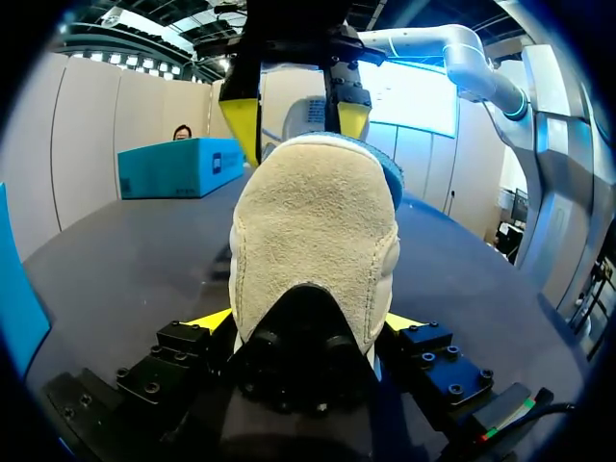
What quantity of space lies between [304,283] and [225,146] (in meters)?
0.580

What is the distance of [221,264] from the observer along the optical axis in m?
0.201

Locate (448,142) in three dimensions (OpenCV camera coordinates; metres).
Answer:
(1.655, -1.084, 1.764)

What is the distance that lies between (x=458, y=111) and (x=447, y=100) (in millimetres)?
842

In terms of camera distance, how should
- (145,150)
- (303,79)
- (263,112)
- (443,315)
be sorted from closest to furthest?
(443,315)
(145,150)
(303,79)
(263,112)

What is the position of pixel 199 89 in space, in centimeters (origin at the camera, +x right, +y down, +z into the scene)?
(-147.1, -203.3, 198.0)

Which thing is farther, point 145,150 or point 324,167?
point 145,150

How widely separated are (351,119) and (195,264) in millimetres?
198

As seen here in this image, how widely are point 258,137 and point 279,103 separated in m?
2.515

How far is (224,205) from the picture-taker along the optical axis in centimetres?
38.2

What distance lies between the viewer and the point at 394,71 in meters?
1.191

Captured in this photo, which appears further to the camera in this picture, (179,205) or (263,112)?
(263,112)

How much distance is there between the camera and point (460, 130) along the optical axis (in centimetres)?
164.1

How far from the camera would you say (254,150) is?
0.314 ft

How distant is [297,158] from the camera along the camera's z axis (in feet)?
0.219

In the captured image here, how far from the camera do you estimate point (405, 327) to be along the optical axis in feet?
0.263

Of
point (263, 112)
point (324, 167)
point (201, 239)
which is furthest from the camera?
point (263, 112)

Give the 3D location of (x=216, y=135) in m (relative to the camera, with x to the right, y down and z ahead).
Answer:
(-1.238, -1.386, 2.362)

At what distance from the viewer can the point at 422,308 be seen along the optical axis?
0.158 m

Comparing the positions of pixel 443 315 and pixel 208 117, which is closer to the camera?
pixel 443 315

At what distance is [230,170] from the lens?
593mm

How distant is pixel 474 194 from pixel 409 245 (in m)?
2.564
